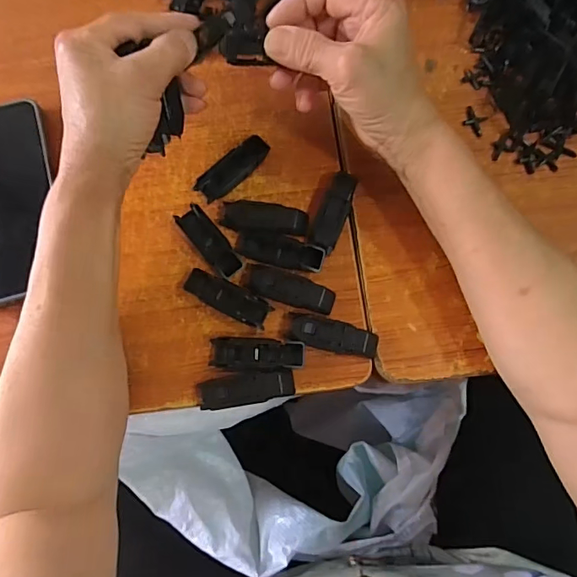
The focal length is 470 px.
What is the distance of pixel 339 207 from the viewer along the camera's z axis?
363 millimetres

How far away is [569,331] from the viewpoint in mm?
292

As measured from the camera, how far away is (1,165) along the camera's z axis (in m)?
0.378

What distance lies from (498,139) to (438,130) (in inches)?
4.68

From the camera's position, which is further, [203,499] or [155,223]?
[203,499]

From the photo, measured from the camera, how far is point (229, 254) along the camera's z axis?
359mm

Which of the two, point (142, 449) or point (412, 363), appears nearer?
point (412, 363)

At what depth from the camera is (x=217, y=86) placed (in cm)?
40.8

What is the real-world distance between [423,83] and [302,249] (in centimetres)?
19.0

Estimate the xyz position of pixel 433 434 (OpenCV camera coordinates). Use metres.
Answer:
(0.132, 0.133, 0.432)

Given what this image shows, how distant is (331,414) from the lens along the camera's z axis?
0.661 meters

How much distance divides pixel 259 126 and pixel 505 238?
0.216m

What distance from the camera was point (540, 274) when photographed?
0.302 m

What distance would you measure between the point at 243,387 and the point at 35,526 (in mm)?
143

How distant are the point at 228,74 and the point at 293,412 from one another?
46.0cm

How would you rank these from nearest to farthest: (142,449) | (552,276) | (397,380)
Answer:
(552,276) < (397,380) < (142,449)

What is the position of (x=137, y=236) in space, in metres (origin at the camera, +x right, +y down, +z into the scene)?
(-0.120, -0.041, 0.374)

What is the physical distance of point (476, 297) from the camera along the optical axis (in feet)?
1.066

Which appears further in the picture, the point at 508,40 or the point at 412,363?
the point at 508,40

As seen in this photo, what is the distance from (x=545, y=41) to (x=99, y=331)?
1.419ft

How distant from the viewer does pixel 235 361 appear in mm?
336

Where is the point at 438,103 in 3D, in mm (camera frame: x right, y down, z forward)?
(129, -159, 405)

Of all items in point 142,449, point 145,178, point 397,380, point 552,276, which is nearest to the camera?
point 552,276
